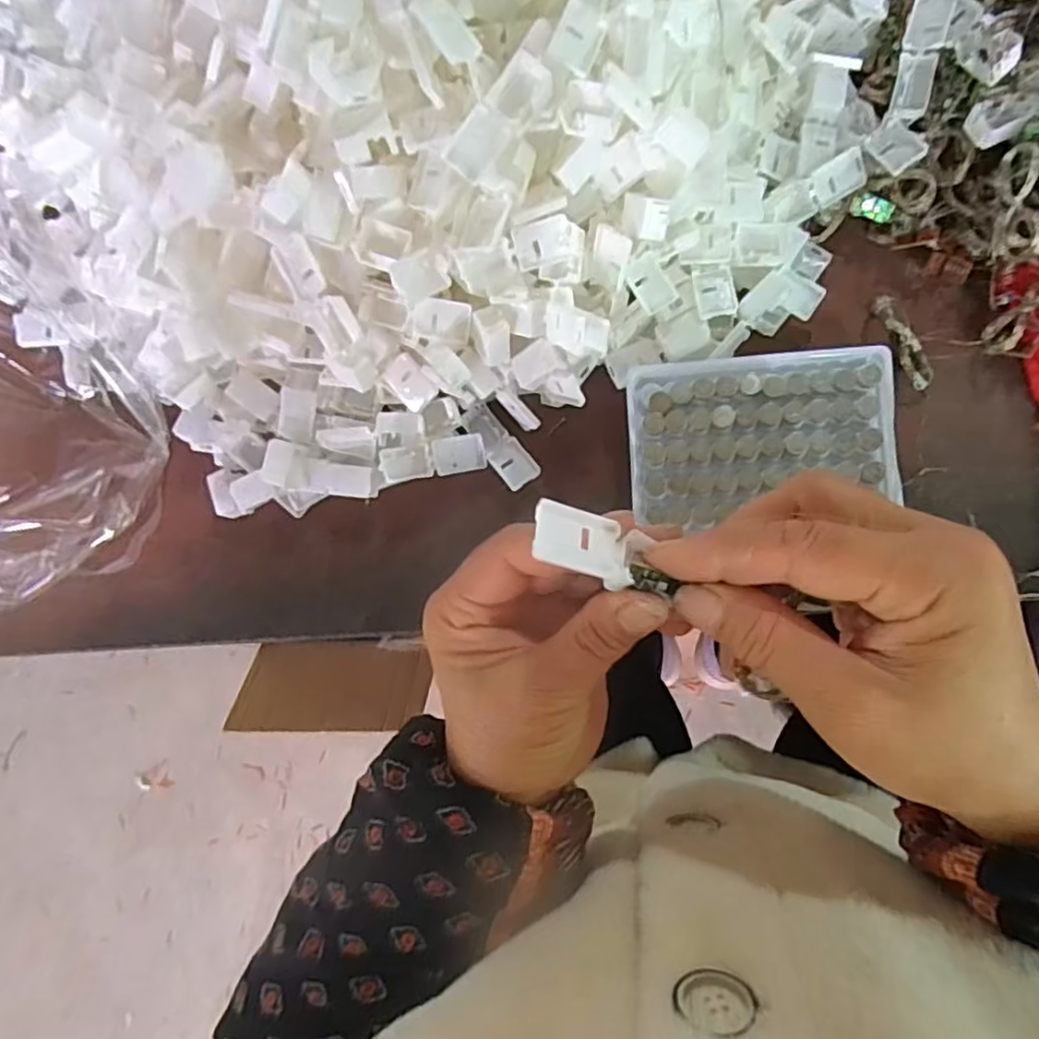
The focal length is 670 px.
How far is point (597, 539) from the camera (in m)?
0.20
